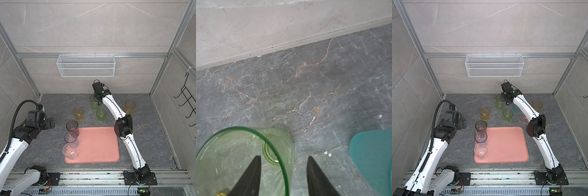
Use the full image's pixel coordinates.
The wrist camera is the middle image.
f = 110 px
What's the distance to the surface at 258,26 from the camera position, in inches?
~8.3 in

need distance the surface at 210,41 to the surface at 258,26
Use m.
~0.112 m

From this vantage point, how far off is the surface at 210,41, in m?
~0.219 m

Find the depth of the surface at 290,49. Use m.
~0.246 m

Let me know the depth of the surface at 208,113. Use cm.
~24.1 cm

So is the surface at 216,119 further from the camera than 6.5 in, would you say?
Yes

